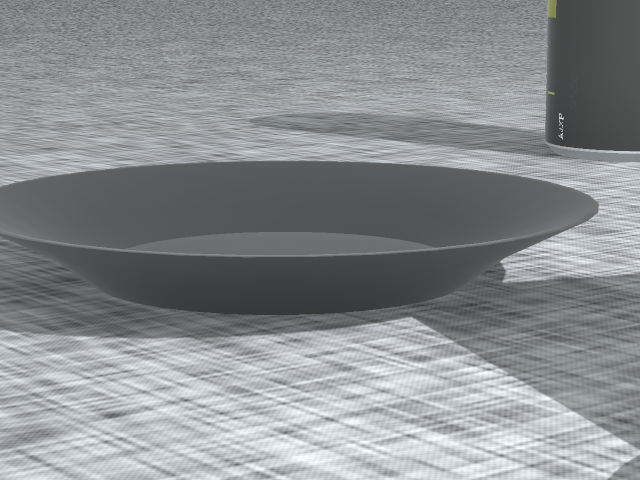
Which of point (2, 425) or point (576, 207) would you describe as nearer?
point (2, 425)

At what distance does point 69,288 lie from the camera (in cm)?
48.6

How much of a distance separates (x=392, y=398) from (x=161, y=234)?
184 mm

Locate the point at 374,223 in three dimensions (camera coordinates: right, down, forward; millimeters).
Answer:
(17, -5, 551)

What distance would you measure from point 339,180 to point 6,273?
0.120 meters

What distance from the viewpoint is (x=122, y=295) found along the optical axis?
466 mm

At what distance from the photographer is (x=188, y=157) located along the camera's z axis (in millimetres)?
767

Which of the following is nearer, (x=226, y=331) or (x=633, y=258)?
(x=226, y=331)

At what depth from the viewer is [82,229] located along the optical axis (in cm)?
52.3

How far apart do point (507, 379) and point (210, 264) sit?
0.079m

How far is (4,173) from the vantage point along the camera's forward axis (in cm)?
71.7

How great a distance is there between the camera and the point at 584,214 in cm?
47.5

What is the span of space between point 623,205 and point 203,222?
164 mm

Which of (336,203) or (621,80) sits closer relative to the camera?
(336,203)

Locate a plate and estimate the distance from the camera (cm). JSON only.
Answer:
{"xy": [284, 226], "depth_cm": 55.5}

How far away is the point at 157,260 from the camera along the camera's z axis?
42.3 centimetres

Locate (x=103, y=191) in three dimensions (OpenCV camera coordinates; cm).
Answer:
(-6.7, -1.5, 55.2)

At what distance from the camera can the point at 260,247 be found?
0.525m
